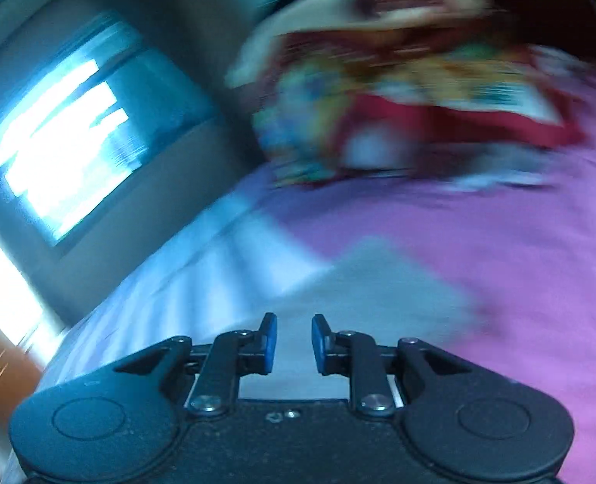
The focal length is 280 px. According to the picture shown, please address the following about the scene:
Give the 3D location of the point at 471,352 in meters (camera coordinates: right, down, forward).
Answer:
(0.111, 0.069, 0.152)

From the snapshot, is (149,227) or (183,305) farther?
(149,227)

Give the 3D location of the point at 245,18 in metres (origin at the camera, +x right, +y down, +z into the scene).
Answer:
(-0.334, -1.473, 1.464)

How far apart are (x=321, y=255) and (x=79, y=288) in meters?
2.146

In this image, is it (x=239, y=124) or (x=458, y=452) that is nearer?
(x=458, y=452)

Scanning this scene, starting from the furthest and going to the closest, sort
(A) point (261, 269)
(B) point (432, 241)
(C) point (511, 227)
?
(A) point (261, 269)
(B) point (432, 241)
(C) point (511, 227)

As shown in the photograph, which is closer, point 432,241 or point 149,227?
point 432,241

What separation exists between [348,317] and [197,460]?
0.672 ft

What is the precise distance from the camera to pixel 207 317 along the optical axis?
406 millimetres

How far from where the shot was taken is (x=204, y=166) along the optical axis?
1939 millimetres

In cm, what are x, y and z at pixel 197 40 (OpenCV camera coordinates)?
(-72.2, -148.7, 166.0)

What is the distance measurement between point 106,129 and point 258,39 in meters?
1.900

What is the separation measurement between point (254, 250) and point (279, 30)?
400 millimetres

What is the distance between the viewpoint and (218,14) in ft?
5.258

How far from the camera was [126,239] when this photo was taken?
1.808 m

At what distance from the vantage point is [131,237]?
5.976 ft

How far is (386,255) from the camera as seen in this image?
289 millimetres

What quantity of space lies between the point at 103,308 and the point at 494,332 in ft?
4.480

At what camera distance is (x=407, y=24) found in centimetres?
29.7

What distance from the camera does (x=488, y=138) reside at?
11.45 inches

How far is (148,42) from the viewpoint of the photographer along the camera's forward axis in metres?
1.546

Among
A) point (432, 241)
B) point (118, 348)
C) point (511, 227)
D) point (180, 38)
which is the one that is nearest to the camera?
point (511, 227)

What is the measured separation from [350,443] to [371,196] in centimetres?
41.2
